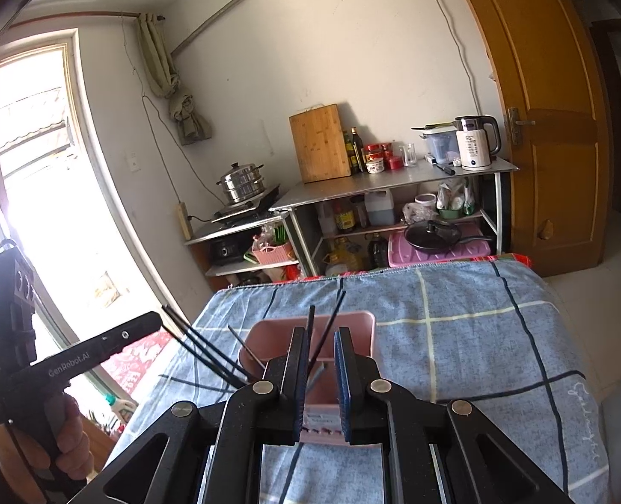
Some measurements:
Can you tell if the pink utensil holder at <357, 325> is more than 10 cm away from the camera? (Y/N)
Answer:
Y
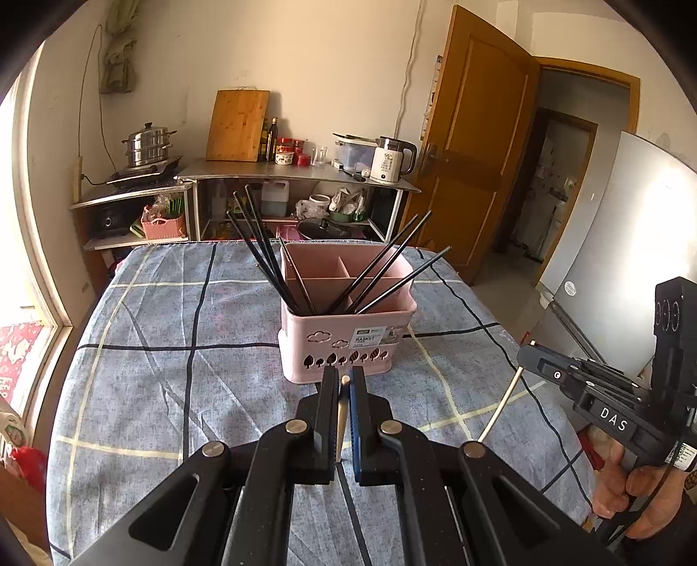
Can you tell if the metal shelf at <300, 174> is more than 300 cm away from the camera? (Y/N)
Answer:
N
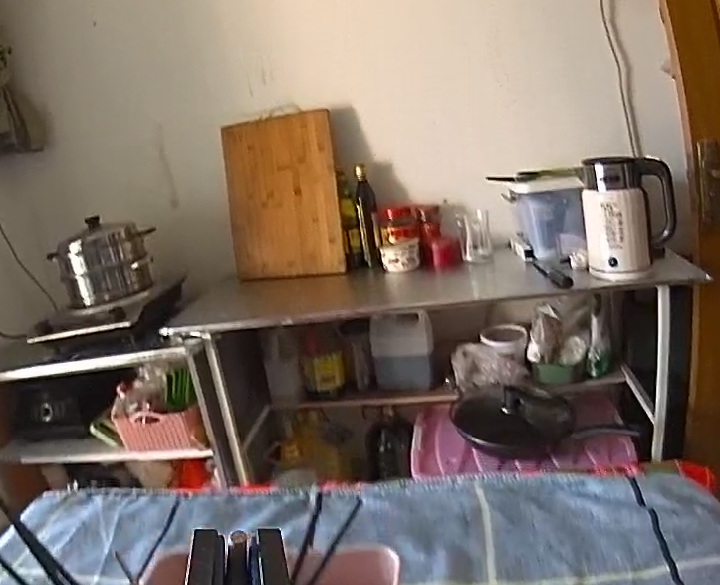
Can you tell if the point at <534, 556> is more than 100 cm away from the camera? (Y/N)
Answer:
N
